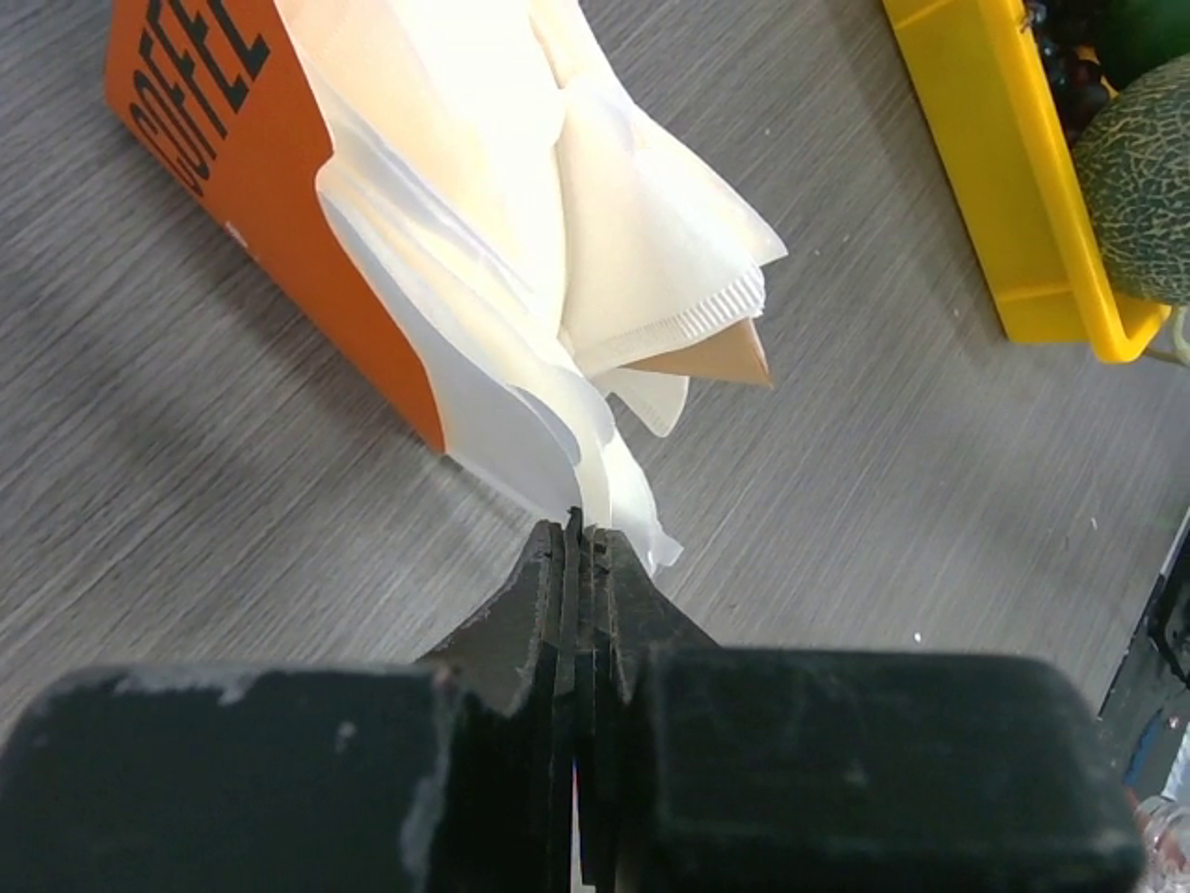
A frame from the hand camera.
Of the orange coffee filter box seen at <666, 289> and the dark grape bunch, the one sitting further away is the dark grape bunch.
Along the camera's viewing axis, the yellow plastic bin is 33.0 centimeters out.
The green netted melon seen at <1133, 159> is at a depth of 31.6 centimeters.
